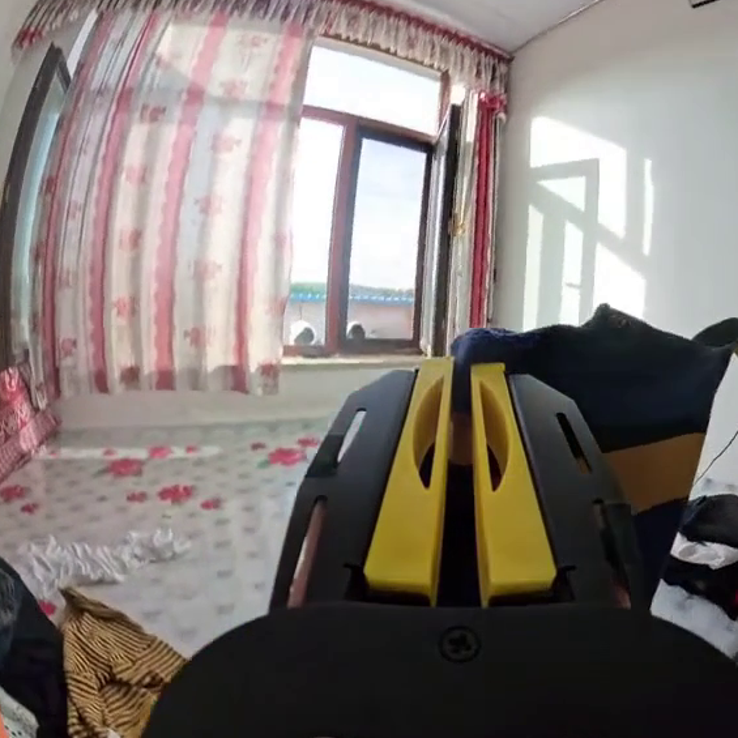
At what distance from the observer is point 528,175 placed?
2188 millimetres

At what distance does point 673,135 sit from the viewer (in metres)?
1.138

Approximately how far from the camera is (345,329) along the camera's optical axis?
2.564m

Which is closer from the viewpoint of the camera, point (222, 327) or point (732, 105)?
point (732, 105)

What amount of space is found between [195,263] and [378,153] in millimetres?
1471

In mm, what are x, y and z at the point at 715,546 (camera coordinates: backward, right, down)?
(-640, 923, 528)

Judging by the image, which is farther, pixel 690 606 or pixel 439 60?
pixel 439 60

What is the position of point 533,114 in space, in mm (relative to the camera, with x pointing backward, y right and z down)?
(-2079, 1077, -1861)

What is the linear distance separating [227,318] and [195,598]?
1.519 metres

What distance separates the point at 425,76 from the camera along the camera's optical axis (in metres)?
2.340

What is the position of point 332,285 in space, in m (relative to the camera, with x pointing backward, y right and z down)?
(-2.479, -0.260, -0.558)

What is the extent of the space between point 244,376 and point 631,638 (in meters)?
2.214

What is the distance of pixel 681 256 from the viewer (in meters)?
1.224

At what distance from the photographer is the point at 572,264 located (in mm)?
1885

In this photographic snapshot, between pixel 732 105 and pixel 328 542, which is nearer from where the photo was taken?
pixel 328 542

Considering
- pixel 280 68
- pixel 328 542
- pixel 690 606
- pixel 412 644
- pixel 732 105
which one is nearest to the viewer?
pixel 412 644

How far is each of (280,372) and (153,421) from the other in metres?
0.811

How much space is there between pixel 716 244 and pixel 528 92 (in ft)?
6.338

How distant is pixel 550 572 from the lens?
0.184 feet

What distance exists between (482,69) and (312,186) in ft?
5.676

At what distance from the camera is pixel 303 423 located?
7.530 ft

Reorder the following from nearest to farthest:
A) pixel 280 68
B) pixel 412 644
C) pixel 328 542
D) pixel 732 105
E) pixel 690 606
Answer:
1. pixel 412 644
2. pixel 328 542
3. pixel 690 606
4. pixel 732 105
5. pixel 280 68

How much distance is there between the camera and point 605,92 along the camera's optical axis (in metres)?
1.474
